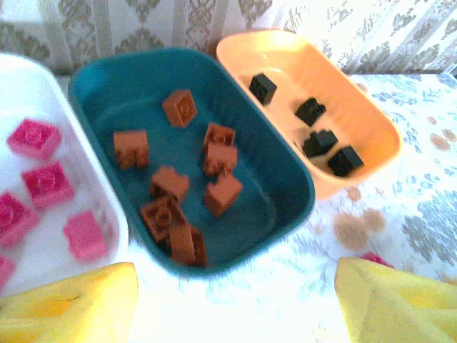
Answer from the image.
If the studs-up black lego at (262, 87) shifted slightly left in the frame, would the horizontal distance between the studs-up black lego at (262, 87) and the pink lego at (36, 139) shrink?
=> yes
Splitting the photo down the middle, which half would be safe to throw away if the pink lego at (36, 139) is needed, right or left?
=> right
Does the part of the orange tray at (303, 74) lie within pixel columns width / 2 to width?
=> yes
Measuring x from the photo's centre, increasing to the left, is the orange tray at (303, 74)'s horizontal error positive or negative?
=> negative
